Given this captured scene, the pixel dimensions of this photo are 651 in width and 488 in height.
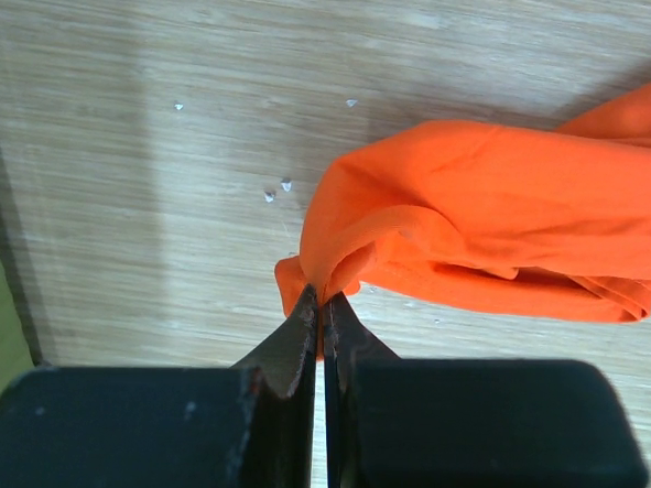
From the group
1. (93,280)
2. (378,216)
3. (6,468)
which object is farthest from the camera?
(93,280)

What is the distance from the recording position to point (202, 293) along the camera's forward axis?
0.252 m

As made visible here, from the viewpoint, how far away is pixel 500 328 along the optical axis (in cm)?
25.7

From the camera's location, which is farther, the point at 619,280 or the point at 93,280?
the point at 93,280

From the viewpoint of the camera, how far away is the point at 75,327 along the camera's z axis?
0.265 m

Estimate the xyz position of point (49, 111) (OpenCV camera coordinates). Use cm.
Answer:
(-13.4, -6.4, 21.0)

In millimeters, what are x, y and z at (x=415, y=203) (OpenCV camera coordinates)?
(42, -19, 201)

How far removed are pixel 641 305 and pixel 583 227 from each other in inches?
2.58

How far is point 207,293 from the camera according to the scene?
252 mm

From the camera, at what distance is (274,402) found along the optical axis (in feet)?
0.143

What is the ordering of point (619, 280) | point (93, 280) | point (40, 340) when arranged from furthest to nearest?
1. point (40, 340)
2. point (93, 280)
3. point (619, 280)

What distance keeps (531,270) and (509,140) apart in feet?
0.270

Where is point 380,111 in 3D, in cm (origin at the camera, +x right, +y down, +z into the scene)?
(2.6, -6.3, 20.5)

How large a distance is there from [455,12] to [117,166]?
0.177 meters

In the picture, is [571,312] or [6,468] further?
[571,312]

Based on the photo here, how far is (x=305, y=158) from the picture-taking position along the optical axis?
21.6 centimetres

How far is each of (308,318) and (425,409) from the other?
0.267 ft

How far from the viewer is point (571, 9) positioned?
7.23 inches

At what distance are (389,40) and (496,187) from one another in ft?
0.269

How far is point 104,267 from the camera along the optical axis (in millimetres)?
246

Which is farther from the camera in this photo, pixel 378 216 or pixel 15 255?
pixel 15 255

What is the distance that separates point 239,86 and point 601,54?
0.166 metres

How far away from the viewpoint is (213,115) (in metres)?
0.208
